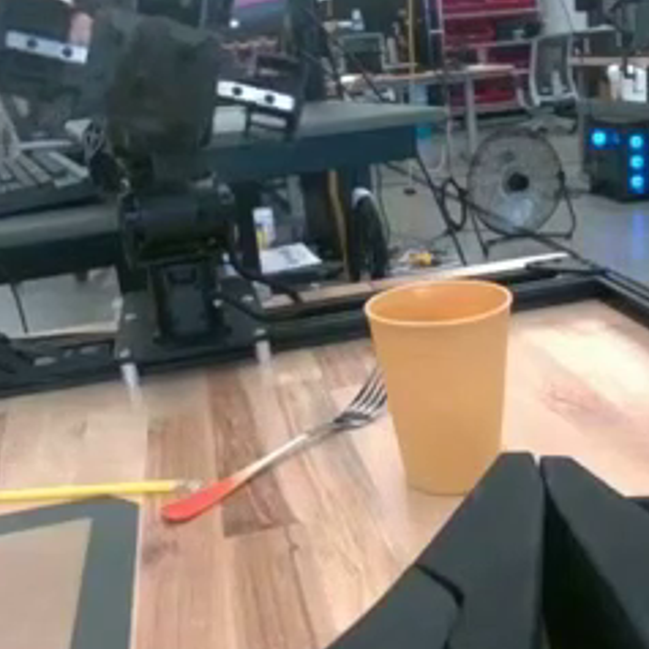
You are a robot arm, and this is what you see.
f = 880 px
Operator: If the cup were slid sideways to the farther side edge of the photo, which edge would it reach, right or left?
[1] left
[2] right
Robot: [1] left
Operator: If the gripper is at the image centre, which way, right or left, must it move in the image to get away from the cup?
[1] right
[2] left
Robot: [2] left
